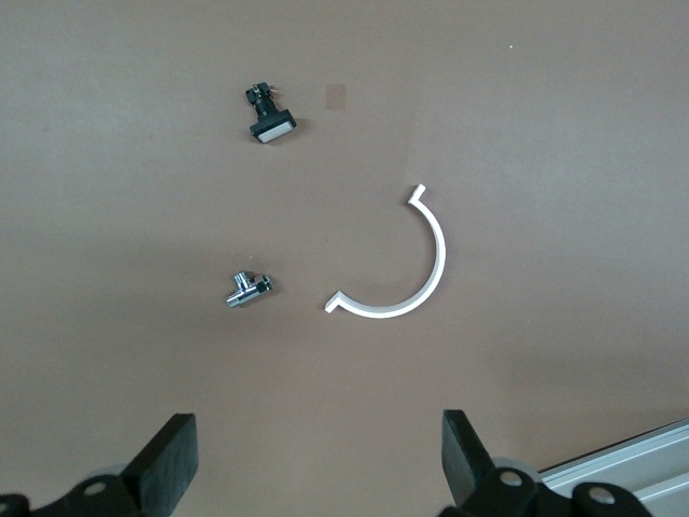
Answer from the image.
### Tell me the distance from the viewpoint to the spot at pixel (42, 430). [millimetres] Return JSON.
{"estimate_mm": 573}

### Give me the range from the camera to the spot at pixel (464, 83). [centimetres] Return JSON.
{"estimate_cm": 49.2}

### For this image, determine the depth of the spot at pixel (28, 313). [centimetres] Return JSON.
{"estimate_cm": 54.8}

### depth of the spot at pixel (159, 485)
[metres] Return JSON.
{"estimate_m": 0.121}

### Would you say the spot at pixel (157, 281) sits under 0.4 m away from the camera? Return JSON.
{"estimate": false}

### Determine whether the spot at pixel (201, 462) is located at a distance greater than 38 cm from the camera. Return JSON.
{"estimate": true}

